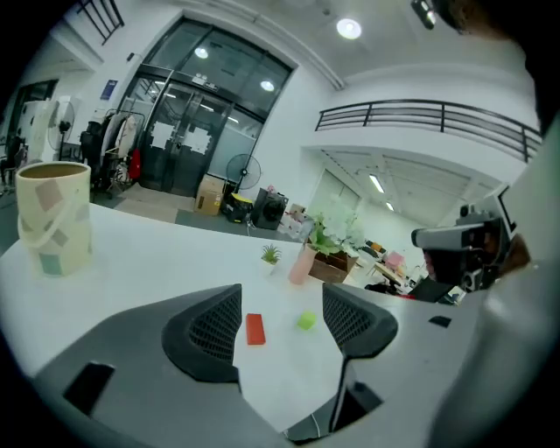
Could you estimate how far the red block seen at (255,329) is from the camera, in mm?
Roughly 202 mm from the viewpoint.
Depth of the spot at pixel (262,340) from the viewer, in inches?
7.4 in, roughly.
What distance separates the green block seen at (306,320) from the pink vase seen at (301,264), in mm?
I get 171 mm.
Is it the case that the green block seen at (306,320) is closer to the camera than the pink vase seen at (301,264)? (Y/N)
Y
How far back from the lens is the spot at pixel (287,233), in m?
Close to 3.366 m.
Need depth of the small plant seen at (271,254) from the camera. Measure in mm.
Roughly 397 mm from the viewpoint.
